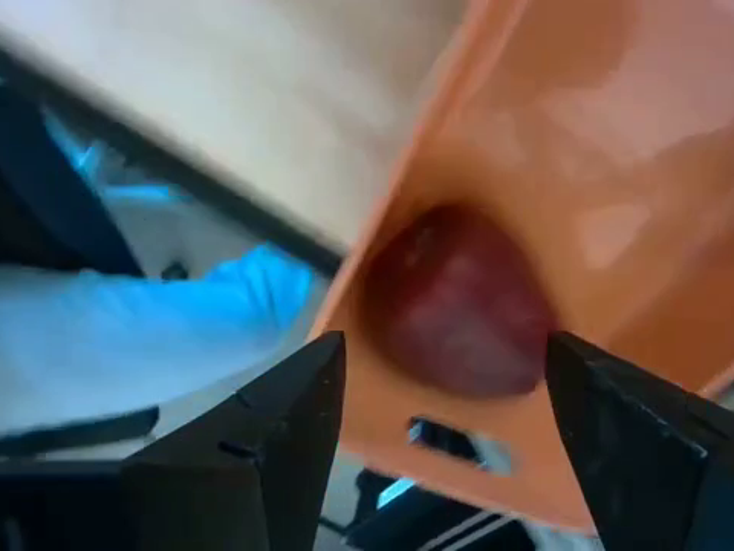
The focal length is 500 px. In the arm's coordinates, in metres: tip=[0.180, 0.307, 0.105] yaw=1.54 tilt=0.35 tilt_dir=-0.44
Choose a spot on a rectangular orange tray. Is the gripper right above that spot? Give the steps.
Rectangular orange tray: at (643, 169)
Where the gripper would land: (477, 157)
Offset right in the image ≈ 0.061 m
Offset up in the image ≈ -0.001 m
Image right, in the arm's axes = (cos(yaw), sin(yaw)) = (cos(1.54), sin(1.54)) = (0.031, 1.000)
Image up, in the arm's axes = (-sin(yaw), cos(yaw)) = (-1.000, 0.031)
Move = offset right * image right + offset up * image up = 0.061 * (0.031, 1.000) + (-0.001) * (-1.000, 0.031) = (0.003, 0.061) m
New position = tip + move = (0.180, 0.307) + (0.003, 0.061) = (0.183, 0.368) m
Length of the move = sqrt(0.003^2 + 0.061^2) = 0.061 m
Lined up (within 0.02 m)? 0.061 >= 0.02, so no
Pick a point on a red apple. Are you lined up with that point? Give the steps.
Red apple: at (461, 303)
Where the gripper would land: (477, 157)
Offset right in the image ≈ -0.001 m
Offset up in the image ≈ -0.029 m
Image right, in the arm's axes = (cos(yaw), sin(yaw)) = (cos(1.54), sin(1.54)) = (0.031, 1.000)
Image up, in the arm's axes = (-sin(yaw), cos(yaw)) = (-1.000, 0.031)
Move = offset right * image right + offset up * image up = -0.001 * (0.031, 1.000) + (-0.029) * (-1.000, 0.031) = (0.029, -0.002) m
New position = tip + move = (0.180, 0.307) + (0.029, -0.002) = (0.209, 0.305) m
Length of the move = sqrt(0.029^2 + (-0.002)^2) = 0.029 m
Lined up (within 0.02 m)? 0.029 >= 0.02, so no
